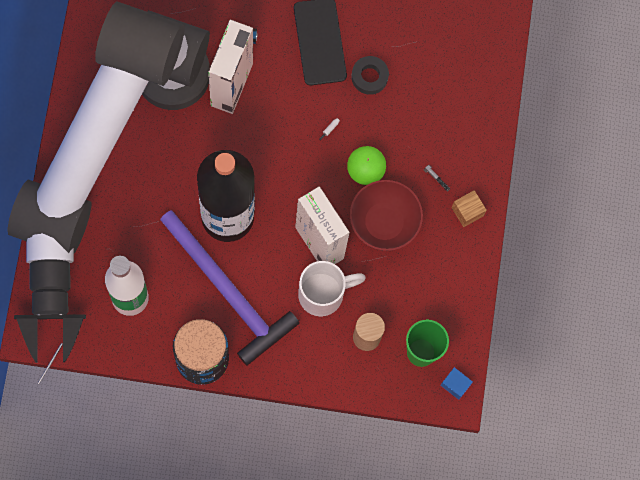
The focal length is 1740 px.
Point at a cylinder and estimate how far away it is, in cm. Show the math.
Position in the image: (368, 331)
Endpoints: (355, 326), (381, 336)
Apparent span = sqrt((381 - 355)^2 + (336 - 326)^2) = 28 px
Actual span ≈ 4.4 cm
Depth = focal length * actual span / apparent span = 1740 * 4.4 / 28 = 273.4 cm
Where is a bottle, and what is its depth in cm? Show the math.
Position in the image: (126, 286)
Endpoints: (108, 291), (143, 279)
Apparent span = sqrt((143 - 108)^2 + (291 - 279)^2) = 37 px
Actual span ≈ 5.7 cm
Depth = focal length * actual span / apparent span = 1740 * 5.7 / 37 = 268.1 cm
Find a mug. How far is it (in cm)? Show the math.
Position in the image: (324, 287)
Endpoints: (303, 307), (339, 268)
Apparent span = sqrt((339 - 303)^2 + (307 - 268)^2) = 53 px
Actual span ≈ 8.6 cm
Depth = focal length * actual span / apparent span = 1740 * 8.6 / 53 = 282.3 cm
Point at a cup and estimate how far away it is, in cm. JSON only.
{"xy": [426, 342], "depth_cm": 284.7}
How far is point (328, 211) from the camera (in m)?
2.714
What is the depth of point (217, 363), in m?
2.707
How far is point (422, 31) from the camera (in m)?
2.984
